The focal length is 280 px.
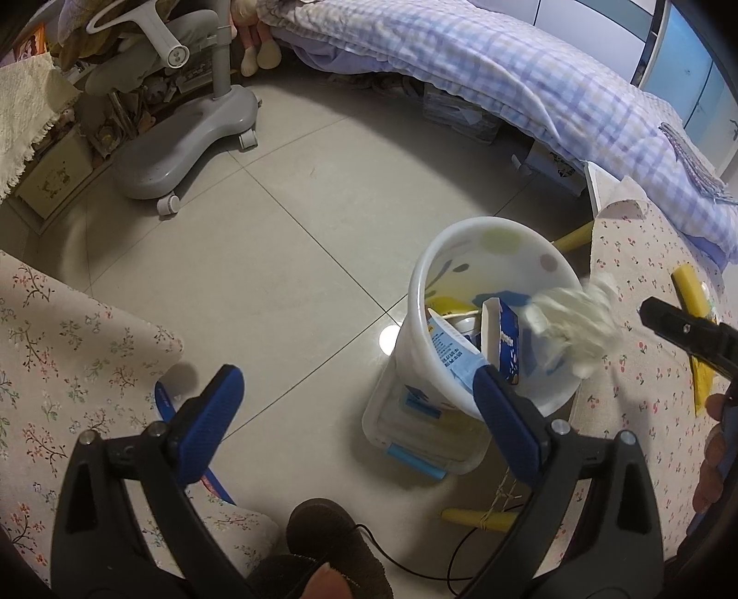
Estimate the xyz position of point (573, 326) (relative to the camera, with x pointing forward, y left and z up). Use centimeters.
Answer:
(18.8, -18.2, -3.1)

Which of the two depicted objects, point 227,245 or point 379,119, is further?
point 379,119

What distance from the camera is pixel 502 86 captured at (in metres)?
0.430

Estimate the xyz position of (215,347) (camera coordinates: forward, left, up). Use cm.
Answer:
(50.1, 28.1, -11.2)

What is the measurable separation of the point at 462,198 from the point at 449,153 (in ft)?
0.649

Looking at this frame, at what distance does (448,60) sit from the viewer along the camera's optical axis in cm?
48.1

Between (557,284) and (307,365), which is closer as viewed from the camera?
(557,284)

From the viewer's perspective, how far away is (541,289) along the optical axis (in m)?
0.267

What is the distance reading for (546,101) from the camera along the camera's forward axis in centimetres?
38.4

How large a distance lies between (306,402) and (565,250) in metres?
0.563

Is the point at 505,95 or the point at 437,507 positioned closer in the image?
the point at 437,507

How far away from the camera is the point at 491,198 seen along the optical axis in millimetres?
686

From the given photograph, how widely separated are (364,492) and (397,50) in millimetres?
1000

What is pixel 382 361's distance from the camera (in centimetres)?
49.8

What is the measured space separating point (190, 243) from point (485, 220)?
649mm

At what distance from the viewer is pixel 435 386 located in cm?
18.8

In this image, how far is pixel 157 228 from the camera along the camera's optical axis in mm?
634
